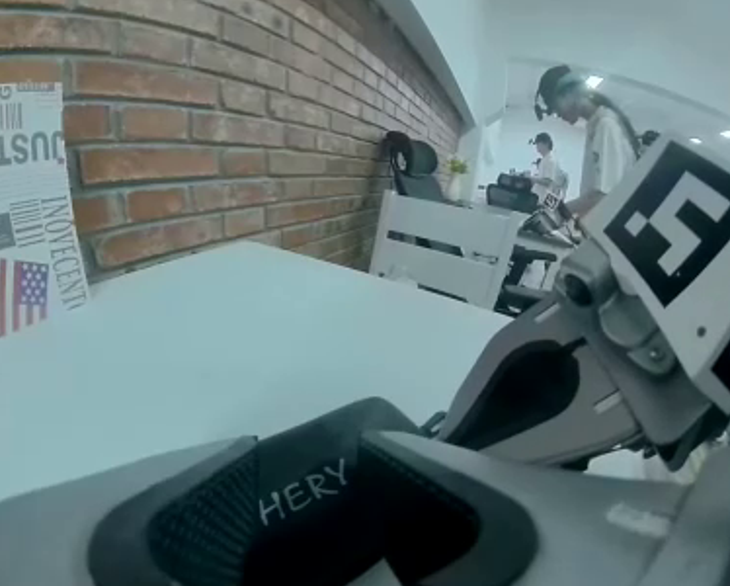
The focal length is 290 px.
**I'd like the distance from the camera to the spot at pixel x=356, y=395. (Unit: cm)**
23.4 centimetres

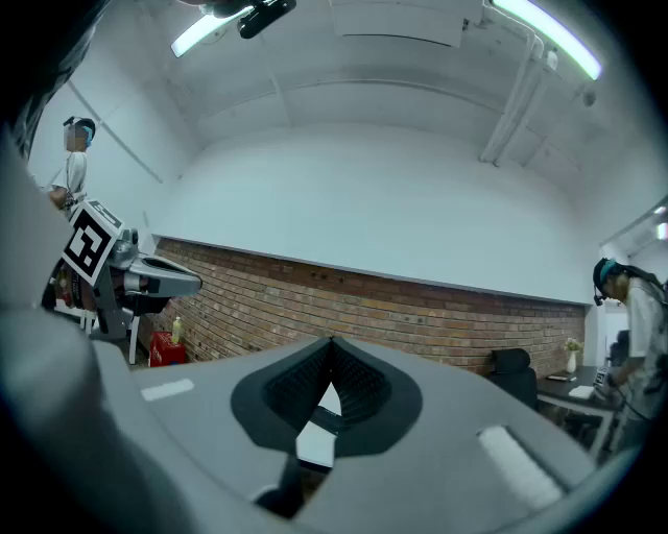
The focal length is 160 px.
**I'd like the distance from the camera to the spot at pixel x=297, y=270. (Unit: cm)**
108.1 centimetres

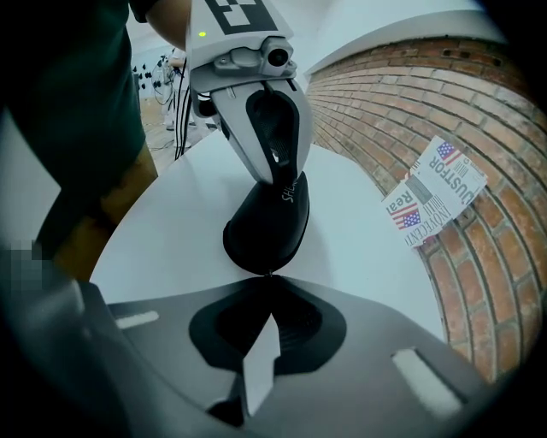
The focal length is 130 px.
**I'd like the distance from the camera to the spot at pixel x=365, y=168. (Unit: cm)**
48.8 centimetres

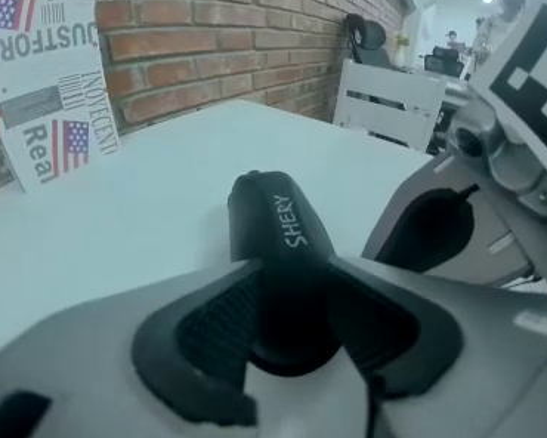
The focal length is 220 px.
**I'd like the distance from the camera to the spot at pixel x=213, y=24. (Unit: cm)**
35.5 centimetres

